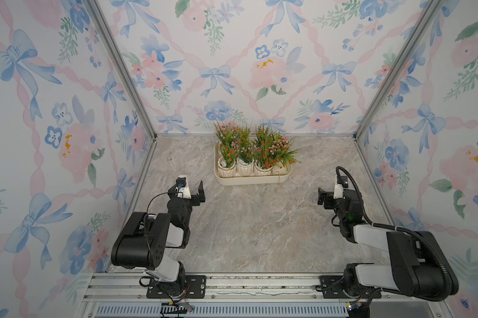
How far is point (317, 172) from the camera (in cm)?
107.8
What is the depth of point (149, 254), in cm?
45.0
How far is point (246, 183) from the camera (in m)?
1.033
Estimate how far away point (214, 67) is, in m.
0.964
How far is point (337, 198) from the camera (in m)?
0.829
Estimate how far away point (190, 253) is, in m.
0.833
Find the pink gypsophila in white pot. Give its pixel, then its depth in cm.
(226, 134), 100.1 cm
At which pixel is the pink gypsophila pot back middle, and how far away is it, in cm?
(246, 159), 101.7 cm
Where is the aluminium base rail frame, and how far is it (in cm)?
(299, 294), 74.9 cm
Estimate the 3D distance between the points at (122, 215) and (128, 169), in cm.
21.1
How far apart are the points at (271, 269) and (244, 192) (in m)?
0.338
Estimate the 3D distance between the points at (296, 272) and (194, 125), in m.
0.885
